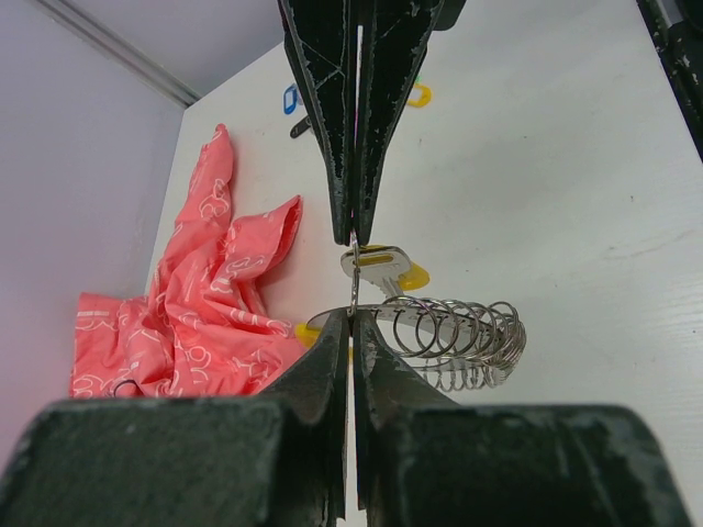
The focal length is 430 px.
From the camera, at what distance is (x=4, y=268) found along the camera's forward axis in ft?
1.815

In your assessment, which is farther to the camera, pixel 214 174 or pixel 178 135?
pixel 178 135

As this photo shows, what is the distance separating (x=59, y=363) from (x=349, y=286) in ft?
1.457

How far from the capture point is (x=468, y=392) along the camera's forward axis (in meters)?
0.324

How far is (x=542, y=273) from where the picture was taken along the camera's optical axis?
0.322 m

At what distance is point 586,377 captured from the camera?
282 millimetres

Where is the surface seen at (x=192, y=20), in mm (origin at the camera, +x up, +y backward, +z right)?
(413, -721, -281)

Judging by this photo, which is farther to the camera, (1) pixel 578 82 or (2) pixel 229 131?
(2) pixel 229 131

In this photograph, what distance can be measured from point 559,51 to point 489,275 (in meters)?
0.217

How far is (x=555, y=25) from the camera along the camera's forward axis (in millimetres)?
394

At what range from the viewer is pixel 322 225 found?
0.482 meters

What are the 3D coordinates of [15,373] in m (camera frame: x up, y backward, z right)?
(-0.141, -0.538, -0.434)

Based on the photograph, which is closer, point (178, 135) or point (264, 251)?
point (264, 251)

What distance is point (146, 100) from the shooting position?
0.791 metres

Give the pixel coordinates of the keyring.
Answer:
(456, 329)

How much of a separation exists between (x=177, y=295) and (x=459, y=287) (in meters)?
0.316

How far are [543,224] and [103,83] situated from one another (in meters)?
0.757

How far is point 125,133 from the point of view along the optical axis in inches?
29.19
